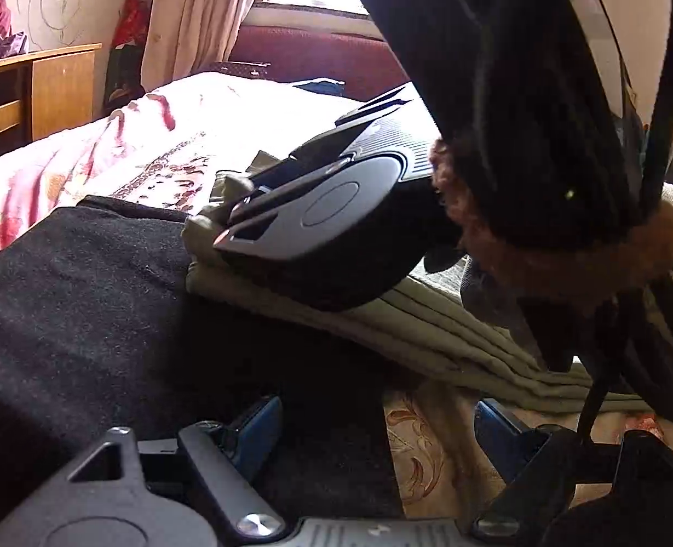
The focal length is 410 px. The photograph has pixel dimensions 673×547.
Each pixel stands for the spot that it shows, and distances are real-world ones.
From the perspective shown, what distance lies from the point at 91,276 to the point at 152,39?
2199mm

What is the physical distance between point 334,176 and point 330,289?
3.9 centimetres

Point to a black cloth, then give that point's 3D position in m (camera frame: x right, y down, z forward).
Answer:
(74, 312), at (-0.122, 0.015, 0.161)

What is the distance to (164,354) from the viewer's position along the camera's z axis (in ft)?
0.54

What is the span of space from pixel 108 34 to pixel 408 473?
97.68 inches

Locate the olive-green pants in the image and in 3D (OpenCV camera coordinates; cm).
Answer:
[430, 323], at (4.9, 2.6, 20.9)

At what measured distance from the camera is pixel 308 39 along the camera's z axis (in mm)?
1938

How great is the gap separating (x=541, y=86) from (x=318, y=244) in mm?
64

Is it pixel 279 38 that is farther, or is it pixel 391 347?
pixel 279 38

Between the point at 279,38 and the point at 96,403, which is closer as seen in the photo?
the point at 96,403

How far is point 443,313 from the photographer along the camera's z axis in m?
0.21

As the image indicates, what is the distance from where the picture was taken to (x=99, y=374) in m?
0.14

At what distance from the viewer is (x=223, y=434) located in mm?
101

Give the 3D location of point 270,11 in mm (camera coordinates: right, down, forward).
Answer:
(-397, -1464, 1931)

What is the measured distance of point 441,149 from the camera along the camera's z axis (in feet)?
0.22

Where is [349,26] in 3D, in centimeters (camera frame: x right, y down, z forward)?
(4.1, -138.1, 198.8)

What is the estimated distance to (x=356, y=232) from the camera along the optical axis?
9.1 centimetres

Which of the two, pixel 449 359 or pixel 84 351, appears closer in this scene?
pixel 84 351

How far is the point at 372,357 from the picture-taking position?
8.59 inches
